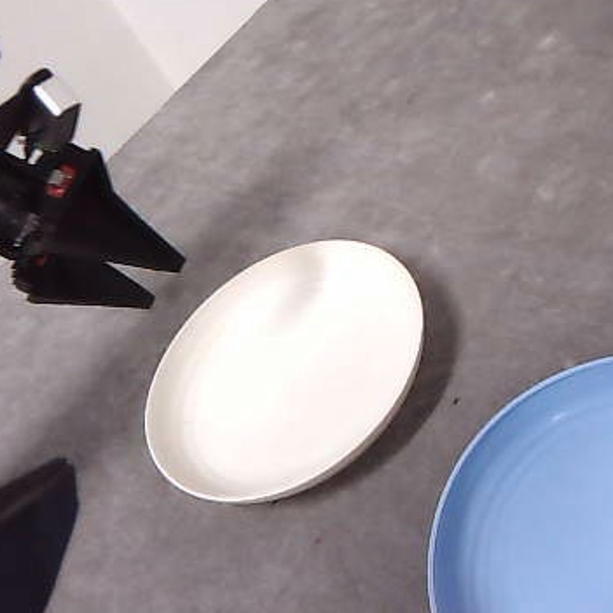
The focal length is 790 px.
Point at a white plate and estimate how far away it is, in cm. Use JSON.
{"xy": [285, 369], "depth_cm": 52.3}
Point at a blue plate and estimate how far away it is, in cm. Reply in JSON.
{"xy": [578, 540], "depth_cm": 36.6}
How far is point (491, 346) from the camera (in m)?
0.468
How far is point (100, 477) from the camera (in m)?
0.542
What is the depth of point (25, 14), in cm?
133.1
